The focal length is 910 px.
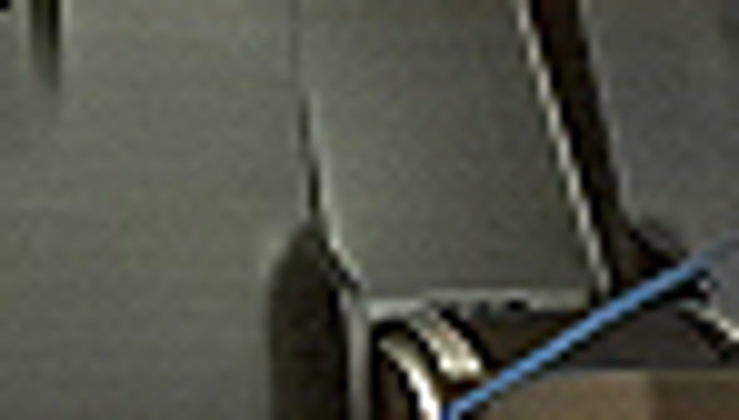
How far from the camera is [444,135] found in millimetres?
546

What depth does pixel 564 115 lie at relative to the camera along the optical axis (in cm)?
58.3

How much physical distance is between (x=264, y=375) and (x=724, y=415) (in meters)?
0.211

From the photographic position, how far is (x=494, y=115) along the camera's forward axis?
568 mm

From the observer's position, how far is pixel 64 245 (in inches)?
16.09

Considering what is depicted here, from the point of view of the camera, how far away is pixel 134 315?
410 mm

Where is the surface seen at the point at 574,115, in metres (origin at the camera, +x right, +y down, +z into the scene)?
(0.126, -0.059, 0.577)

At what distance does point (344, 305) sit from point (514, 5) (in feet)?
0.950

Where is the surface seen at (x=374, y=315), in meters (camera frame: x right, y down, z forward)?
(0.002, 0.055, 0.475)

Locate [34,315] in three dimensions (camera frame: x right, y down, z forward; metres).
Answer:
(-0.150, 0.047, 0.395)

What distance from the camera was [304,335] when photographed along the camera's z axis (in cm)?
43.0

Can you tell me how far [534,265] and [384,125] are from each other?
0.123 meters

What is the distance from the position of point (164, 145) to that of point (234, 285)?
0.077 meters

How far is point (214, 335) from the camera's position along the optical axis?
418mm

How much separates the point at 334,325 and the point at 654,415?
0.177 m

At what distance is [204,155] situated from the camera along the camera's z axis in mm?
444

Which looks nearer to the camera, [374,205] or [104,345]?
[104,345]

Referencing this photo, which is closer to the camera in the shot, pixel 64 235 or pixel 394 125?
pixel 64 235

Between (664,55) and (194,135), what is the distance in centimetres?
31.9

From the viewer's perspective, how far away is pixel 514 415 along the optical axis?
13.08 inches

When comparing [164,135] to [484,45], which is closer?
[164,135]
